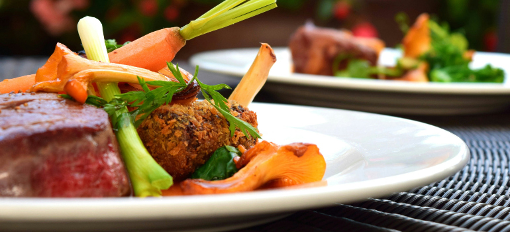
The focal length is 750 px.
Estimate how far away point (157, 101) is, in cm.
31.5
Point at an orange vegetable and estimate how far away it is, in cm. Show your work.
Pixel: (87, 73)
Opposite edges: (37, 72), (191, 75)
Size in the image = sqrt((191 - 37)^2 + (75 - 72)^2) = 154 px
Physical size ≈ 6.3 cm
Depth = focal length * physical size / size in the image = 750 * 6.3 / 154 = 30.7 cm
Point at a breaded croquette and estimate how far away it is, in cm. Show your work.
Pixel: (191, 135)
Opposite edges: (144, 144), (255, 120)
Size in the image = sqrt((255 - 144)^2 + (144 - 120)^2) = 114 px
Physical size ≈ 4.9 cm
Depth = focal length * physical size / size in the image = 750 * 4.9 / 114 = 32.2 cm
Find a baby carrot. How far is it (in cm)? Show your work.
Pixel: (150, 50)
Opposite edges: (110, 61), (185, 40)
Size in the image = sqrt((185 - 110)^2 + (61 - 40)^2) = 78 px
Physical size ≈ 3.6 cm
Depth = focal length * physical size / size in the image = 750 * 3.6 / 78 = 34.6 cm
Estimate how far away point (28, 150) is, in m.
0.26
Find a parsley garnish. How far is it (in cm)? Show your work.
Pixel: (165, 96)
Opposite edges: (63, 96), (256, 130)
Size in the image = sqrt((256 - 63)^2 + (130 - 96)^2) = 196 px
Physical size ≈ 8.2 cm
Depth = focal length * physical size / size in the image = 750 * 8.2 / 196 = 31.4 cm
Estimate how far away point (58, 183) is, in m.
0.27
